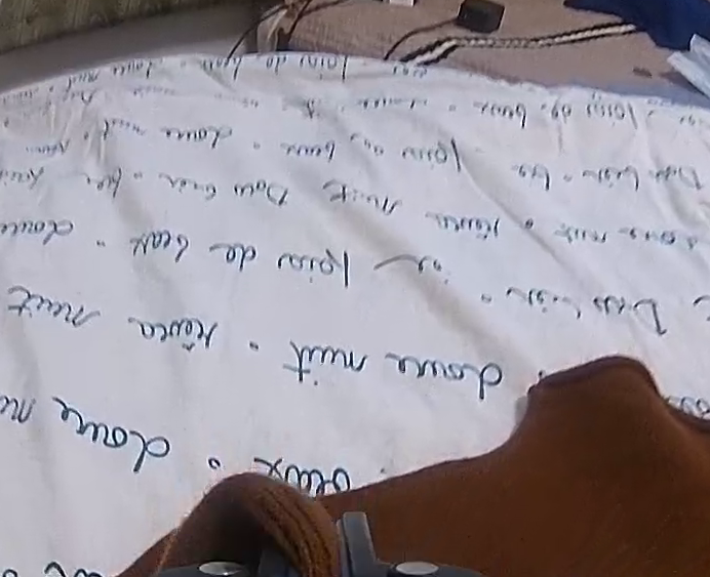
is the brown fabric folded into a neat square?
No, it's loosely spread.
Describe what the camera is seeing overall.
A white sheet printed with rows of dark cursive script fills most of the view, and the writing appears upside down. A rust-brown piece of fabric lies over it in the foreground, near the gripper. Some cords and a small dark object sit on a surface beyond the sheet's far edge.
Is the rust-brown knitted garment at (684,517) nearer to the point the photo was taken from than the white script-printed bedsheet at (223,240)?
yes
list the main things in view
A white sheet with script on it, a brown fabric item, some cords, a small dark object, dark blue fabric and part of the gripper.
The white script-printed bedsheet at (223,240) to the rust-brown knitted garment at (684,517), how far? I need it in cm. Reply in plain English.
roughly 26.4 centimeters
